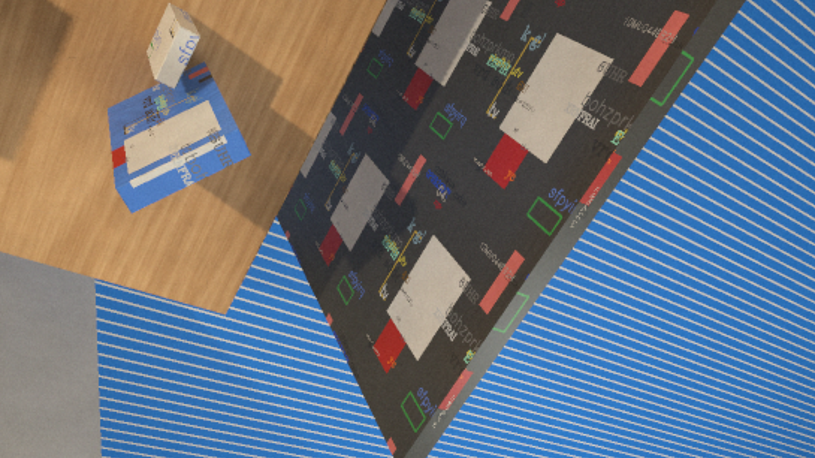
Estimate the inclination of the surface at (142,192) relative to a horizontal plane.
0 deg
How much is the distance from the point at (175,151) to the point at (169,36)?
3.5 in
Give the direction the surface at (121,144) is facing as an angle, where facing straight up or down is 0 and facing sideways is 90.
90 deg
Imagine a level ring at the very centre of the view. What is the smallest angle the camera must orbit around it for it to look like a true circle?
36 deg
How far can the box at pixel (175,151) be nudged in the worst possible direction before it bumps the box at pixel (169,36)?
0.5 in
